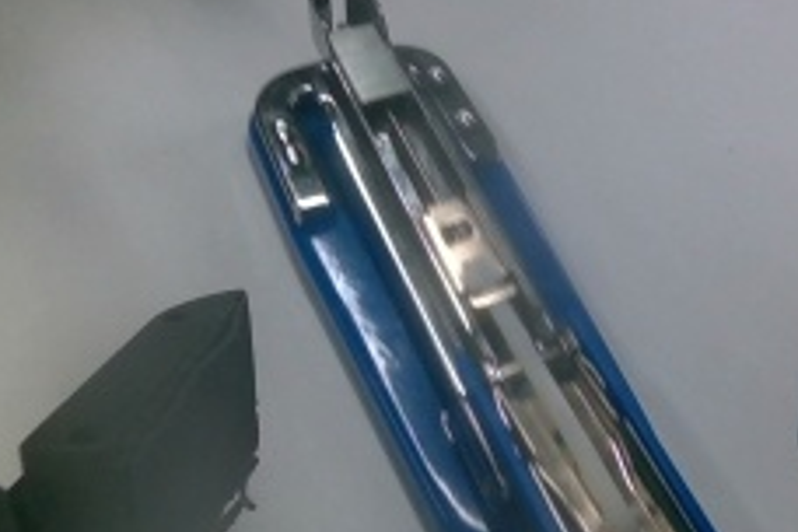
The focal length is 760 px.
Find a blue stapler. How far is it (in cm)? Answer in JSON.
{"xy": [526, 453], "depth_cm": 12.9}
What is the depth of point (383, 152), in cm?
16.7
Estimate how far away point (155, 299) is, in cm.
17.8
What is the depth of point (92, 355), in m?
0.17
